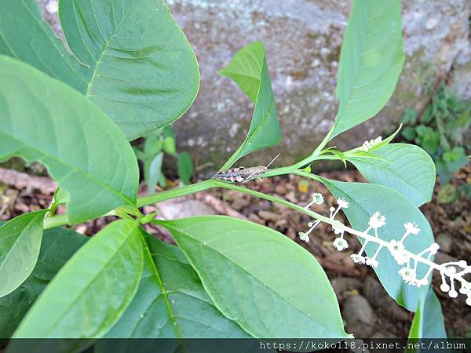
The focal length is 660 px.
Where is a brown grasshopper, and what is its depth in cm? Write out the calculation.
Position in the image: (242, 173)
Endpoints: (212, 177), (279, 156)
Apparent size = sqrt((279 - 212)**2 + (177 - 156)**2) = 70 px
Physical size ~ 3.5 cm
Depth = focal length * physical size / apparent size = 660 * 3.5 / 70 = 33.0 cm
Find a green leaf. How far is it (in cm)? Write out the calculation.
Position in the image: (259, 277)
Endpoints: (155, 220), (347, 335)
Apparent size = sqrt((347 - 155)**2 + (335 - 220)**2) = 224 px
Physical size ~ 9.9 cm
Depth = focal length * physical size / apparent size = 660 * 9.9 / 224 = 29.2 cm
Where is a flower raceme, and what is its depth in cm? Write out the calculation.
Position in the image: (396, 251)
Endpoints: (304, 207), (469, 285)
Apparent size = sqrt((469 - 304)**2 + (285 - 207)**2) = 183 px
Physical size ~ 8.7 cm
Depth = focal length * physical size / apparent size = 660 * 8.7 / 183 = 31.4 cm
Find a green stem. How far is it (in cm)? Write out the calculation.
Position in the image: (223, 184)
Endpoints: (44, 220), (336, 158)
Apparent size = sqrt((336 - 44)**2 + (220 - 158)**2) = 299 px
Physical size ~ 14.5 cm
Depth = focal length * physical size / apparent size = 660 * 14.5 / 299 = 32.0 cm
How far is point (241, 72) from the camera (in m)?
0.416
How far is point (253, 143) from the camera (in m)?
0.348
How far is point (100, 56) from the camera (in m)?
0.342
